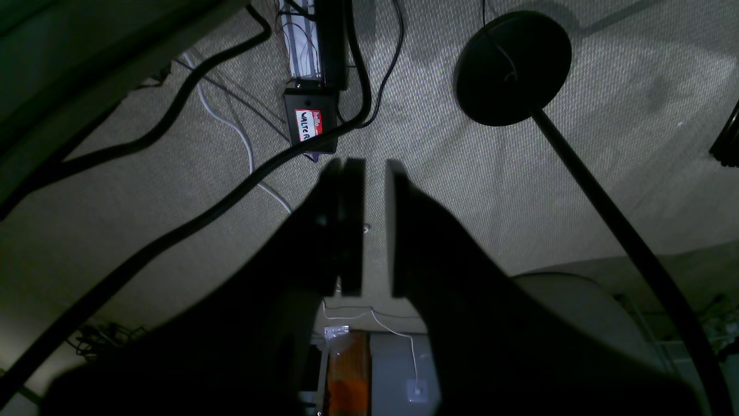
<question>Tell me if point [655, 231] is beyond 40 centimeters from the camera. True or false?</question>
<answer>true</answer>
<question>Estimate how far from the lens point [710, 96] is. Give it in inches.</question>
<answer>Roughly 22.8 inches from the viewpoint.</answer>
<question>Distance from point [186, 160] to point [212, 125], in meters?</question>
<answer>Close to 0.121 meters.</answer>
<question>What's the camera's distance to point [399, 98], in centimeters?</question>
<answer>Depth: 58.6 centimeters.</answer>
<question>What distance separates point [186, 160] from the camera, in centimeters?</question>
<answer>67.7 centimeters from the camera.</answer>
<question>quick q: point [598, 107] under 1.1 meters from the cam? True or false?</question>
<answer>true</answer>
